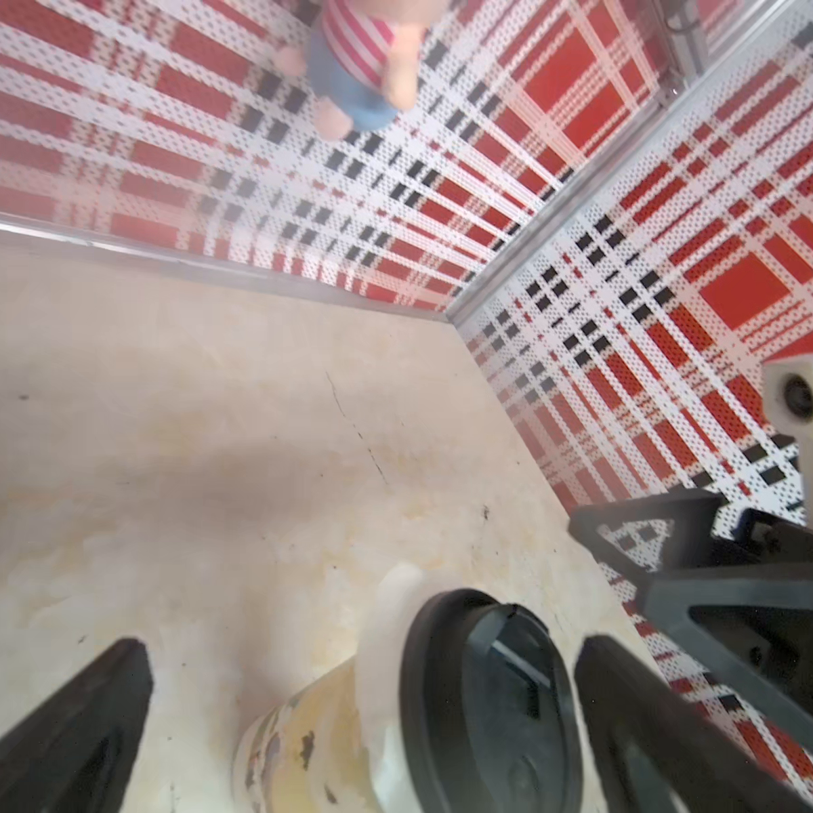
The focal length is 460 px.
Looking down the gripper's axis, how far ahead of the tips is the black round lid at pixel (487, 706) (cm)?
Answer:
~3.5 cm
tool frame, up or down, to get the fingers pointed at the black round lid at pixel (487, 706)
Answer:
down
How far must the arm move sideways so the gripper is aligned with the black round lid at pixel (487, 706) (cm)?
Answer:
4.4 cm right
